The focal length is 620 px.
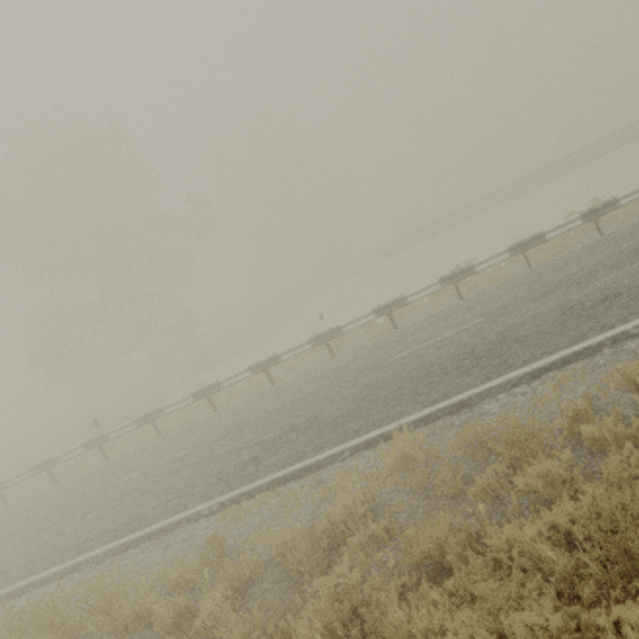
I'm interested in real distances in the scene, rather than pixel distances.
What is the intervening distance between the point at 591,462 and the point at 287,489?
5240mm

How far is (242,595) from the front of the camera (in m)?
7.60

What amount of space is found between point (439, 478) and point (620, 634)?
113 inches

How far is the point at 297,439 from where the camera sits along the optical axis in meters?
11.6

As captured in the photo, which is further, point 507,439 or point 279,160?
point 279,160

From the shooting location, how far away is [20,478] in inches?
848

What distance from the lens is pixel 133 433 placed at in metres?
22.8

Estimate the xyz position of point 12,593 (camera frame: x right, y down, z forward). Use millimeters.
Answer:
(-5207, 4776, 12364)

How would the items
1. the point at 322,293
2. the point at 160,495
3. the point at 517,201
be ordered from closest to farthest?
1. the point at 160,495
2. the point at 517,201
3. the point at 322,293

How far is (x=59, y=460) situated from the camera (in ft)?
68.8

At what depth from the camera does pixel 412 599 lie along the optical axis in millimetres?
5813

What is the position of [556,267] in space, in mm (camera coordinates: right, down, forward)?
(5485, -1191, 13637)

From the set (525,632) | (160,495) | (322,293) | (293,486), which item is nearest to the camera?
(525,632)

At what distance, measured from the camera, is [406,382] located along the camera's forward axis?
36.9 ft

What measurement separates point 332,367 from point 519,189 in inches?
1290

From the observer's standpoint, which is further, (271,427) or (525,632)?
(271,427)

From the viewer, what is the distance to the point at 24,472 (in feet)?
70.1

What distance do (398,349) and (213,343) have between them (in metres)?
32.2

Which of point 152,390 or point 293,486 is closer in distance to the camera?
point 293,486

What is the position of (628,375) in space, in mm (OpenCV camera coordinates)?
(3561, 648, 6698)
